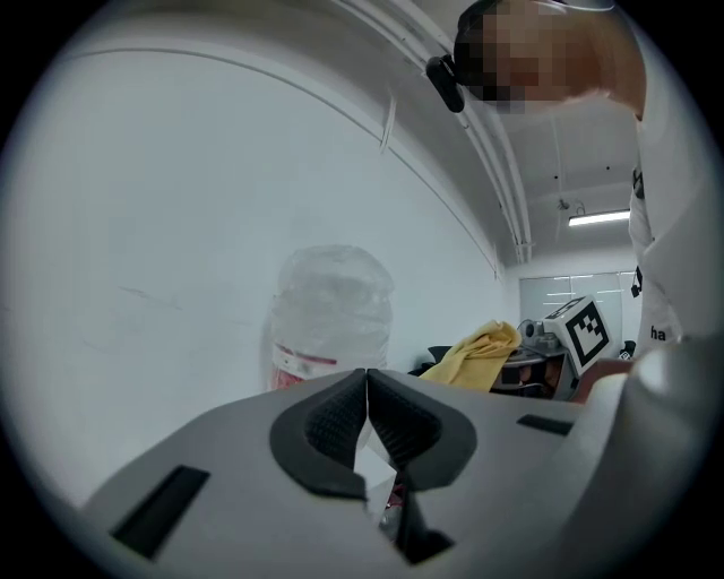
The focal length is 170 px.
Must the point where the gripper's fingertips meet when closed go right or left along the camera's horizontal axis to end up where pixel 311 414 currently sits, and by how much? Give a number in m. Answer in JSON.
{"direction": "left", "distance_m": 0.029}

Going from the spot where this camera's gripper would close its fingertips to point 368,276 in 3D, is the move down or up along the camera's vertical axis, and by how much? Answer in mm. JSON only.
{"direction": "up", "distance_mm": 74}

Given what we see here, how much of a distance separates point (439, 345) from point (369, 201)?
0.882 metres

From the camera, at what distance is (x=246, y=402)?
0.060 metres

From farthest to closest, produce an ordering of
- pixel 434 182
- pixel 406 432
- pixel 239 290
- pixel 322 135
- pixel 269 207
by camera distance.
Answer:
pixel 434 182, pixel 322 135, pixel 269 207, pixel 239 290, pixel 406 432

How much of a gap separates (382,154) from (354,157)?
0.736ft

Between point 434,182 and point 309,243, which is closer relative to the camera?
point 309,243

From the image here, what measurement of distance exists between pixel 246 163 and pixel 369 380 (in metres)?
0.627

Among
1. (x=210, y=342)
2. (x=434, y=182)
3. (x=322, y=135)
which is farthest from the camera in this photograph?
(x=434, y=182)

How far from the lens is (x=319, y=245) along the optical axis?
0.531m

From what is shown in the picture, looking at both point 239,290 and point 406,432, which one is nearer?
point 406,432

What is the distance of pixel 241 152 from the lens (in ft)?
1.227

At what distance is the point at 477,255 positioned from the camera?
1551 mm

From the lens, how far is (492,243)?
2080mm

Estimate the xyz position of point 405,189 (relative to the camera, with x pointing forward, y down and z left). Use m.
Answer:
(0.854, -0.539, -0.234)

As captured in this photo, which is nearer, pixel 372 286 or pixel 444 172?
pixel 372 286

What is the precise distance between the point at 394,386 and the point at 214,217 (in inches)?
20.83

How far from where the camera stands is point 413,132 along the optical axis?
1016 mm

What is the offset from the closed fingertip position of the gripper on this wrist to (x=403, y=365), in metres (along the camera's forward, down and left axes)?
(0.633, 0.316, -0.179)

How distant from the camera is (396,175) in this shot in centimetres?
81.6

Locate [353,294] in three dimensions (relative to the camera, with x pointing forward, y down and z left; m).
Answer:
(0.307, 0.014, 0.017)

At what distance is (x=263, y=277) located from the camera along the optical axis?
0.411 m

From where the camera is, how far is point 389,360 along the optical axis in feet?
2.263

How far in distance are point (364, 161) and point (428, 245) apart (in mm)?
565

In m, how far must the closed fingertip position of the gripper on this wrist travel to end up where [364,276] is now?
0.239

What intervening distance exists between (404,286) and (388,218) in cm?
32.1

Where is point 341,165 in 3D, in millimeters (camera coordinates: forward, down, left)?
(602, -490, 89)
